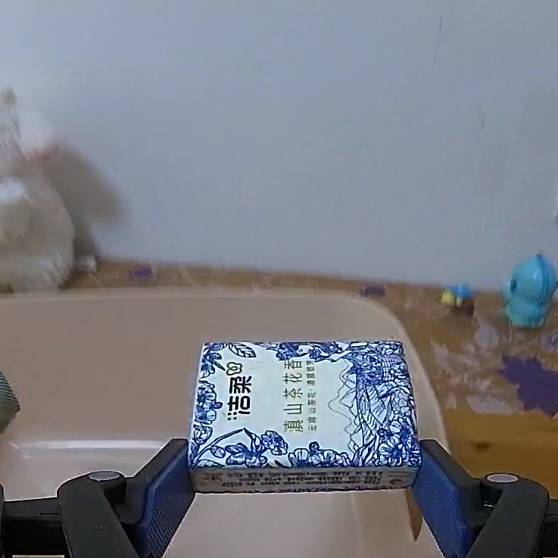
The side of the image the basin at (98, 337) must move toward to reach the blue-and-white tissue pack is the right.
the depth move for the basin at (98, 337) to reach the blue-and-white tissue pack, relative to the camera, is closer
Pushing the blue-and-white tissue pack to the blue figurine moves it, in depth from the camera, farther
